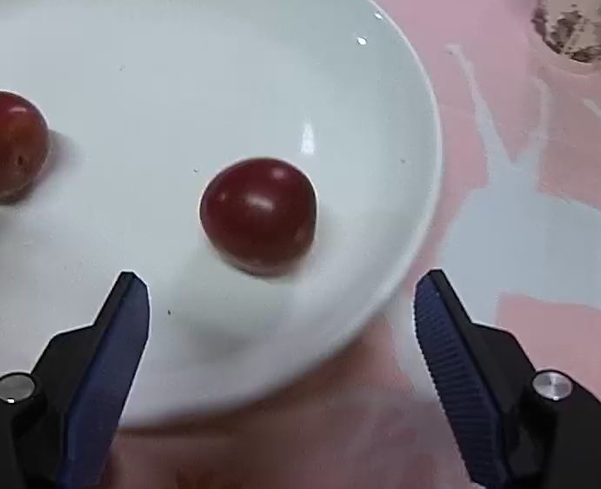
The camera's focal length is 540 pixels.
Input: From where the camera stands, is the point at (514,194) or the point at (96,364) closer?
A: the point at (514,194) B: the point at (96,364)
Output: B
Input: Would you say the point at (18,433) lies more than 20 cm from where the camera is?
A: No B: Yes
Output: A
Input: Has the point at (167,76) got more than 47 cm of space between it and the camera?
A: Yes B: No
Output: B
Input: Would you say the point at (60,154) sits under 10 cm away from the camera?
A: Yes B: No
Output: B
Input: Give me the range from the camera to the point at (525,204).
A: 92.6 cm B: 22.8 cm C: 46.0 cm
Output: B
Input: What is the distance between the camera and the point at (61,54)?
A: 34.5 cm B: 23.3 cm C: 51.0 cm
Output: B
